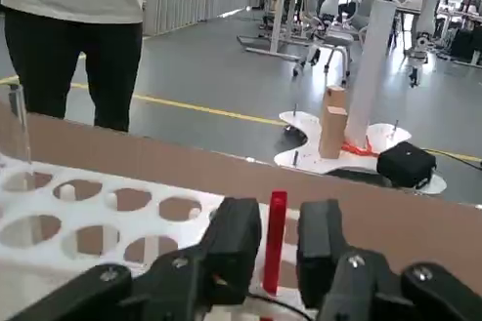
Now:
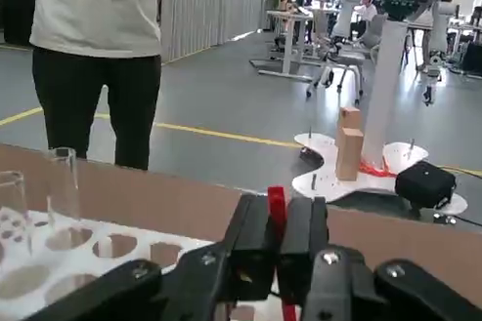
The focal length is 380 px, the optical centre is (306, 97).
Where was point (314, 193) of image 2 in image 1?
[295, 169]
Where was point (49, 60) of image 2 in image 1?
[22, 22]
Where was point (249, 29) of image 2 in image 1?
[238, 6]
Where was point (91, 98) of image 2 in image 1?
[67, 64]
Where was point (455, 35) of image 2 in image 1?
[443, 21]
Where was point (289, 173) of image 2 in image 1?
[272, 149]
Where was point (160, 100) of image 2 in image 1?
[143, 71]
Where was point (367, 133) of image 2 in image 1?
[351, 112]
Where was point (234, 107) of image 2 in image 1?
[219, 83]
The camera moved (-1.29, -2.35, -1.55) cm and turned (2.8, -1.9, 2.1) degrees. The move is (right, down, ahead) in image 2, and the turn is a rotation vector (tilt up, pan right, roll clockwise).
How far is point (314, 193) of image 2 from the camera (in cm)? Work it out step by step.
Same point in image 1: (295, 169)
Lens distortion: small
With the camera's turn undone = (295, 169) rotated by (-2.8, 1.9, -2.1) degrees = (311, 189)
Parallax in y = 189 - 193 = -4 px, too small to triangulate
Depth by eye ≈ 173.4 cm
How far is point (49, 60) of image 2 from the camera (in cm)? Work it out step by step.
Same point in image 1: (22, 22)
Lens distortion: small
With the camera's turn undone = (22, 22) rotated by (-2.8, 1.9, -2.1) degrees = (41, 53)
Parallax in x = 41 - 49 = -8 px, too small to triangulate
Depth by eye ≈ 115.9 cm
